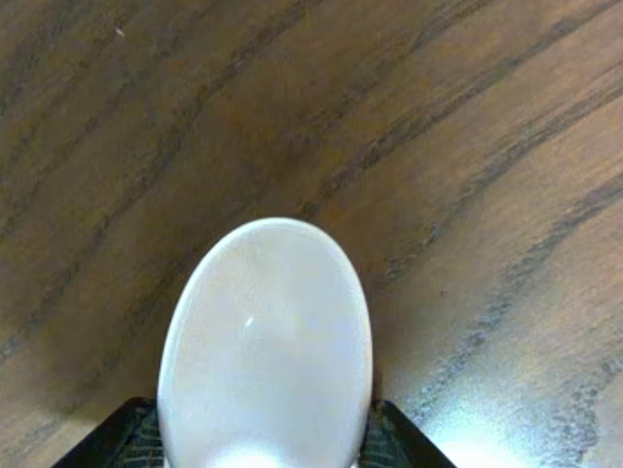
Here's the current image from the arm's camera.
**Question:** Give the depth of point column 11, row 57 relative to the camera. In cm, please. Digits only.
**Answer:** 8.7

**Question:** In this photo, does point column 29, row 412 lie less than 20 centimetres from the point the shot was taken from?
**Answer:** Yes.

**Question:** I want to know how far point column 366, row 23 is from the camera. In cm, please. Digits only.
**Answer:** 8.6

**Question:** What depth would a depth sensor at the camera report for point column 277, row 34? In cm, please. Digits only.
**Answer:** 8.7

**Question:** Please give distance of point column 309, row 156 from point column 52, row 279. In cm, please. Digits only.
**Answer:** 4.8

